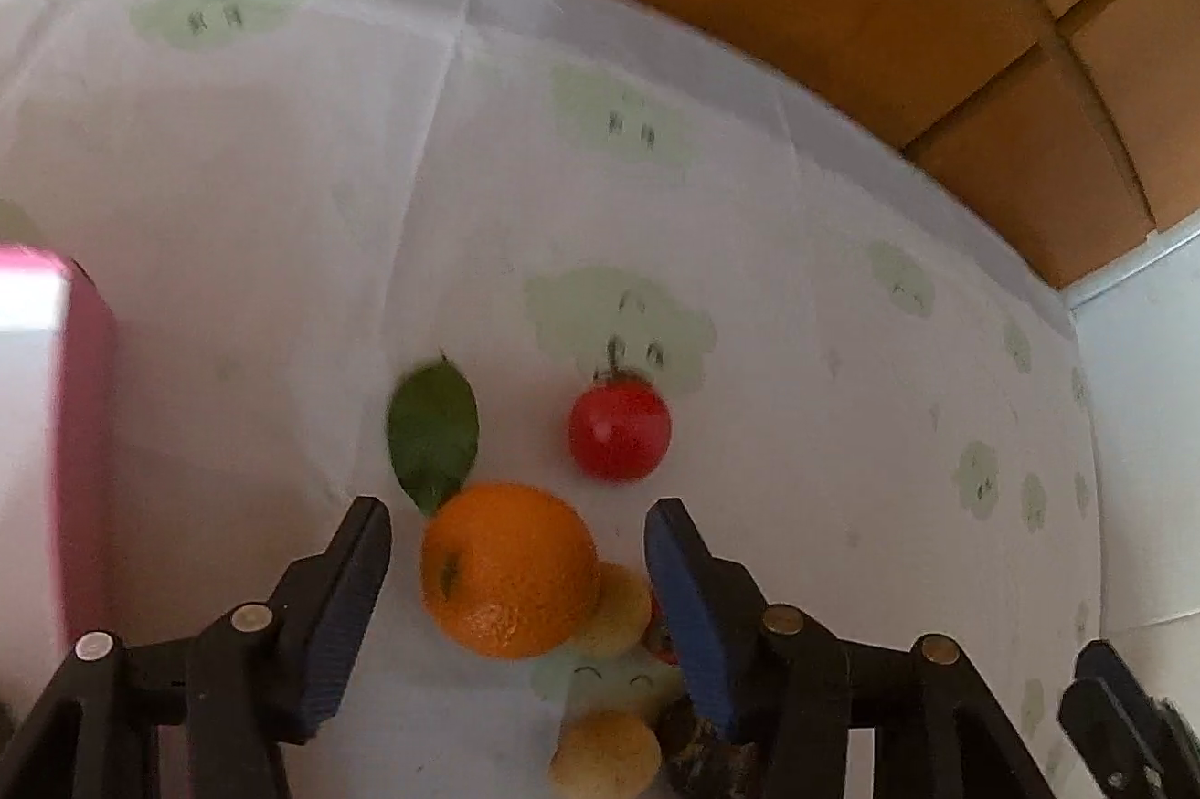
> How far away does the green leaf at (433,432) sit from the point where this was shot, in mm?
125 millimeters
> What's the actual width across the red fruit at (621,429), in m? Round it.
0.03 meters
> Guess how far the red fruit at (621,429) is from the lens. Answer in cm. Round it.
13 centimeters
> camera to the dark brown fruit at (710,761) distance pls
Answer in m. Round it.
0.11 meters
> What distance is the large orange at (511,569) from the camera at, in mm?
95 millimeters
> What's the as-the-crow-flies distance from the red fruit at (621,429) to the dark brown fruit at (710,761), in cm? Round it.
9 centimeters
